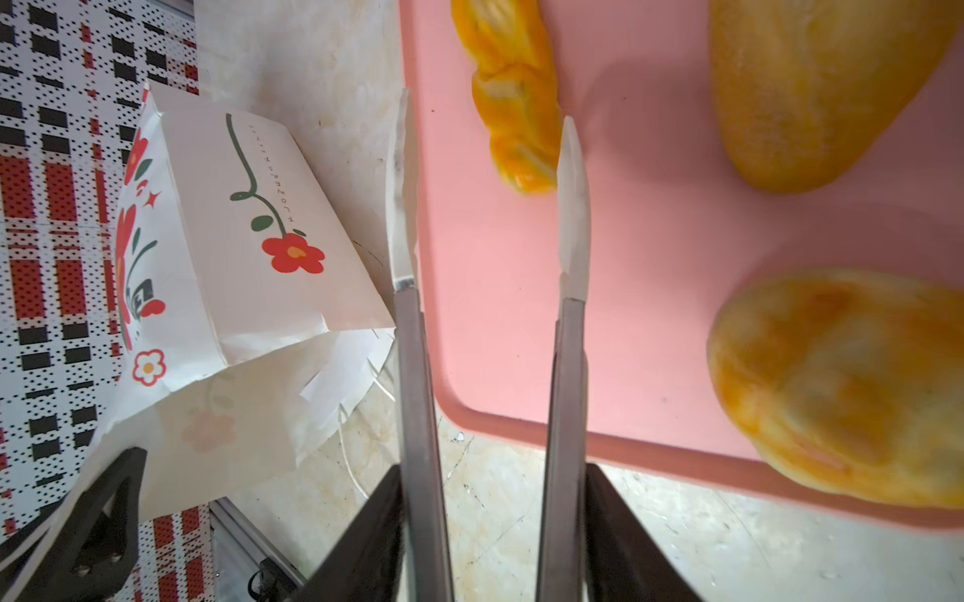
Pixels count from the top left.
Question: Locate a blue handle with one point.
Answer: I can't tell, because I don't see any blue handle.

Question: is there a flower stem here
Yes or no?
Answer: yes

